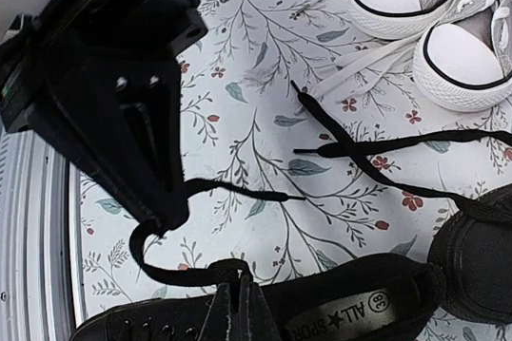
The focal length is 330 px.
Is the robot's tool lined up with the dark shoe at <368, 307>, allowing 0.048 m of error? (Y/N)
N

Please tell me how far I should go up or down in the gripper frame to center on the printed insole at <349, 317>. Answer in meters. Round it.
Down by 0.08 m.

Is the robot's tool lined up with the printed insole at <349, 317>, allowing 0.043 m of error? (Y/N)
N

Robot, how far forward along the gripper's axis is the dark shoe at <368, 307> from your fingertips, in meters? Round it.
Roughly 0.04 m.

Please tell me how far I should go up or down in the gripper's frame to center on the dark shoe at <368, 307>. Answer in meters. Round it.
Down by 0.08 m.

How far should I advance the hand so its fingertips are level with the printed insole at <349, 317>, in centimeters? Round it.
About 4 cm.

